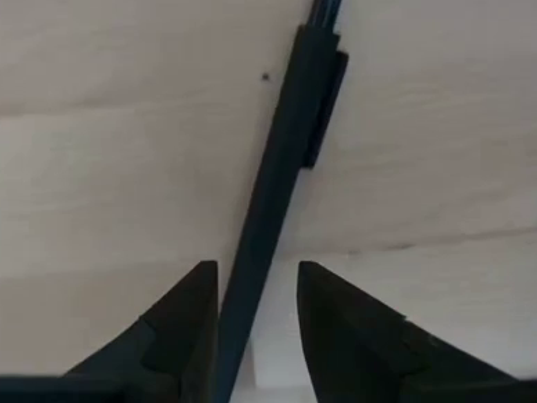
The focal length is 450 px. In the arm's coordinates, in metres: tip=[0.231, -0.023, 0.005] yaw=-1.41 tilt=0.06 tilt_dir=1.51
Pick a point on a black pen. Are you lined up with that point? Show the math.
Black pen: pixel (279, 160)
Going straight down, the gripper lands at: (265, 254)
Offset right in the picture ≈ 0.002 m
Offset up in the picture ≈ 0.026 m
Picture right, in the arm's axes = (cos(yaw), sin(yaw)) = (cos(-1.41), sin(-1.41)) = (0.160, -0.987)
Picture up, in the arm's axes = (-sin(yaw), cos(yaw)) = (0.987, 0.160)
Move = offset right × picture right + offset up × picture up = 0.002 × (0.160, -0.987) + 0.026 × (0.987, 0.160) = (0.026, 0.002) m
New position = tip + move = (0.231, -0.023) + (0.026, 0.002) = (0.257, -0.021) m
Distance to move = √(0.026² + 0.002²) = 0.026 m
Lined up (within 0.02 m)? 0.026 ≥ 0.02, so no
